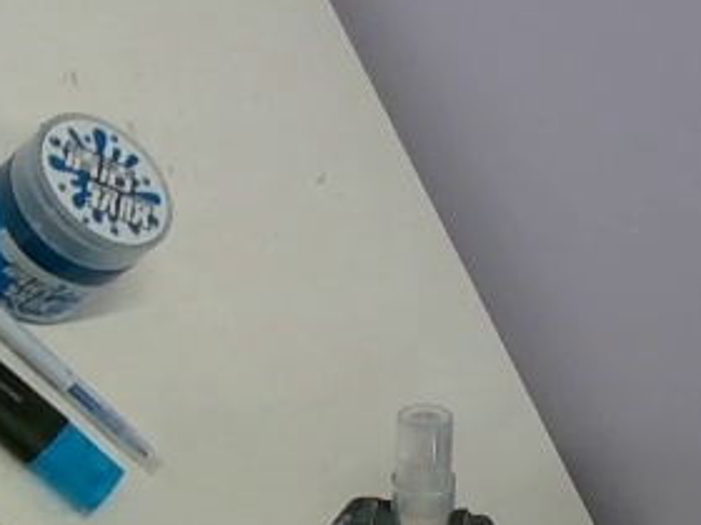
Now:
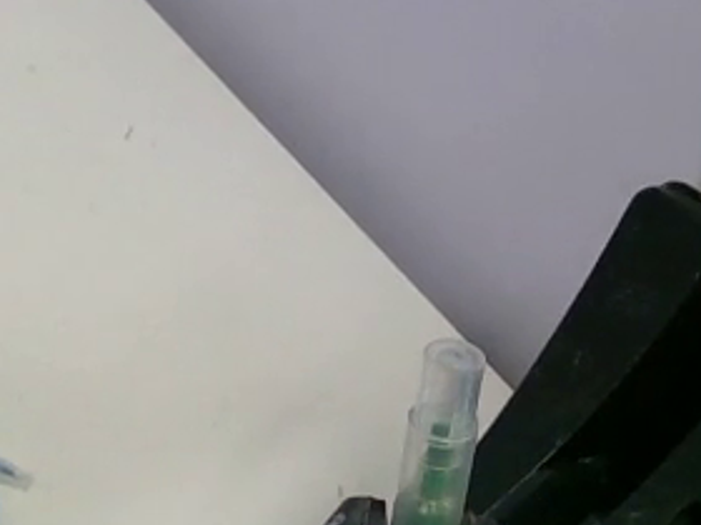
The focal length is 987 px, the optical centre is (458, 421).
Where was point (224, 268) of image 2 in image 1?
[372, 325]
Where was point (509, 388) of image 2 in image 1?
[591, 518]
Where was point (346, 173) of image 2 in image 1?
[497, 273]
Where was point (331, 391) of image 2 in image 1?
hidden
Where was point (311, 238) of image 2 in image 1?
[453, 322]
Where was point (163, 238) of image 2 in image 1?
[328, 282]
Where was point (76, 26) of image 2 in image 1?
[303, 72]
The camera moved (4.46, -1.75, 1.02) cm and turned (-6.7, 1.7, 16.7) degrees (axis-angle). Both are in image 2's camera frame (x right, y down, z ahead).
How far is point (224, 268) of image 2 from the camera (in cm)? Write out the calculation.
Match in image 1: (372, 325)
Lens distortion: small
With the camera's turn undone = (372, 325) rotated by (6.7, -1.7, -16.7) degrees = (300, 242)
Disparity in x = 300 - 224 = 76 px
Pixels from centre = 300 - 458 = -158 px
Depth = (focal length × move right - pixels from centre × move ahead) / disparity = (987 × 4.46 - (-158) × 1.02) / 76 = (4402.02 - (-161.16)) / 76 = 4563.18 / 76 = 60.0 cm
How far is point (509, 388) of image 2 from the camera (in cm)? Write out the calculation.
Match in image 1: (591, 518)
Lens distortion: small
With the camera's turn undone = (591, 518) rotated by (6.7, -1.7, -16.7) degrees = (567, 366)
Disparity in x = 567 - 509 = 58 px
Pixels from centre = 567 - 458 = 109 px
Depth = (focal length × move right - pixels from centre × move ahead) / disparity = (987 × 4.46 - 109 × 1.02) / 58 = (4402.02 - 111.18) / 58 = 4290.84 / 58 = 74.0 cm
